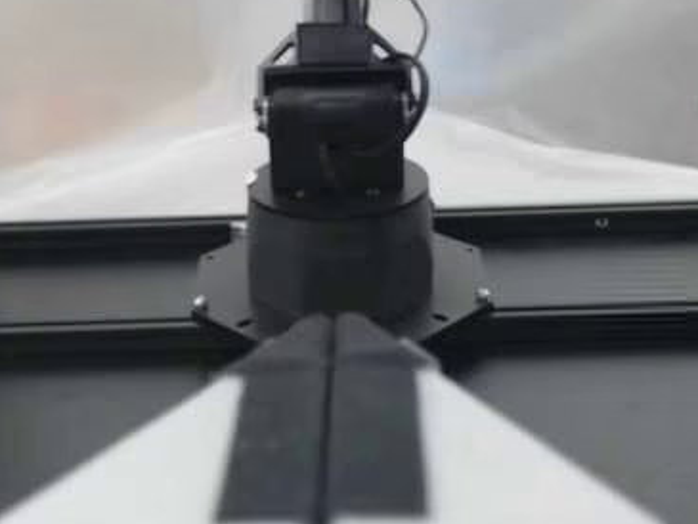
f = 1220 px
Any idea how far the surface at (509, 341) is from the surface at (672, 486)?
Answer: approx 182 millimeters
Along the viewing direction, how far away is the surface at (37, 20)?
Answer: I'd say 995 millimeters.
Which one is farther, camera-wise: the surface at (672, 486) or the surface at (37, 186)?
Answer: Probably the surface at (37, 186).
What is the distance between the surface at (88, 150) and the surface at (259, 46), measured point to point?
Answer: I'd say 171 millimeters.
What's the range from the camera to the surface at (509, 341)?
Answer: Somewhere near 807 millimeters.
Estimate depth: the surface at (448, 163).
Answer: Estimated at 1075 millimeters.
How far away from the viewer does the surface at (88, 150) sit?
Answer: Approximately 1054 millimeters.
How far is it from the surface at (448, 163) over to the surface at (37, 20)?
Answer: Just about 364 millimeters.
